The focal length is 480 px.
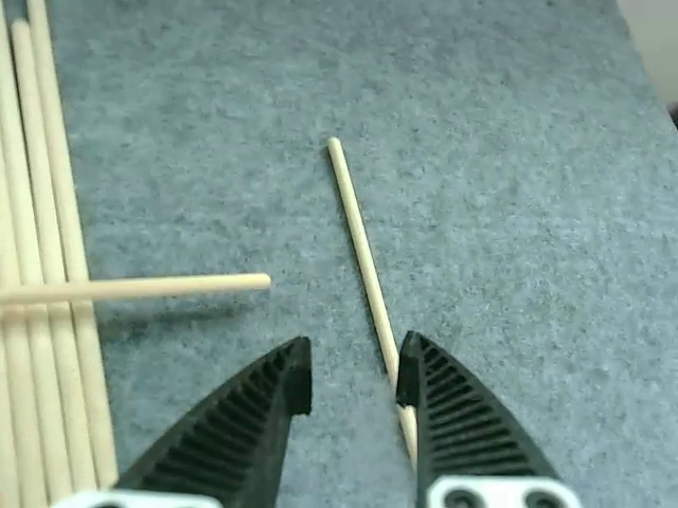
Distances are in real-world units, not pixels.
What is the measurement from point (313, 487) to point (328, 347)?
0.048 metres

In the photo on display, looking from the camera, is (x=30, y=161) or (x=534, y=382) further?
(x=534, y=382)

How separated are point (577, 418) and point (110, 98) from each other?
24.1 centimetres

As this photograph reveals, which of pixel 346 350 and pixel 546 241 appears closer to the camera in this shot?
pixel 346 350

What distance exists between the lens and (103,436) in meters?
0.140

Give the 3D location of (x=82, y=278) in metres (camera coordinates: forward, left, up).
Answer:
(0.150, 0.084, -0.008)

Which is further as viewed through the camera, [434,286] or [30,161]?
[434,286]

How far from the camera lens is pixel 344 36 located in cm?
24.4

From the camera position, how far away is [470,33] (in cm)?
29.2

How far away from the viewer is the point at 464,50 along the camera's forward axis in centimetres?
28.3

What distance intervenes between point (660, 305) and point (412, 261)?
0.170 metres

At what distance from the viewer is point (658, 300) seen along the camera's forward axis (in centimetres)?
28.2

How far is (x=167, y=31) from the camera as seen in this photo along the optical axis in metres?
0.199

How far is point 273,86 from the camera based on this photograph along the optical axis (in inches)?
8.38

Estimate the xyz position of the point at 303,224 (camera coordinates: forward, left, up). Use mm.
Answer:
(195, 20, 12)

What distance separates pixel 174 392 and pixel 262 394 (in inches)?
2.55

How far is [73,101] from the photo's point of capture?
17.1 centimetres

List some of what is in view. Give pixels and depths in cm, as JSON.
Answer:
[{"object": "loose chopstick", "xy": [360, 245], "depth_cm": 20.1}]
